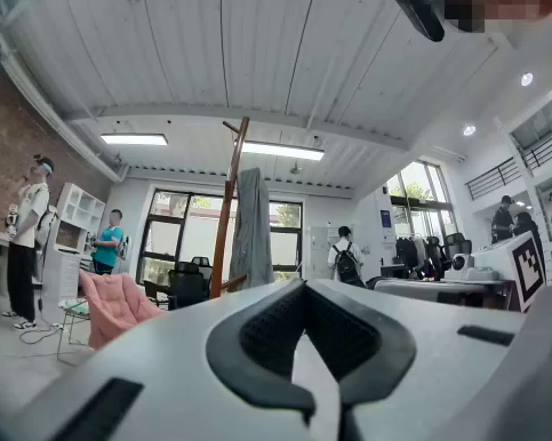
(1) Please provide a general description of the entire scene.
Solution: The view shows a bright room with a white ceiling, large windows and several people standing in different areas. A pink chair is on the left, a wooden pole and a hanging grey cloth are near the middle, and desks with dark office chairs are on the right. A black gripper occupies the foreground.
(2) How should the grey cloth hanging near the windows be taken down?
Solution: Lift it off gently, without pulling.
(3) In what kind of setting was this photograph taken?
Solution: A bright indoor workspace.
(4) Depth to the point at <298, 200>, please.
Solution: about 3.99 metres
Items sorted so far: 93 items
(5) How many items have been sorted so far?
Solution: A total of 93 items have been sorted so far.
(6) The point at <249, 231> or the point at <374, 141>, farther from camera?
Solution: the point at <374, 141>
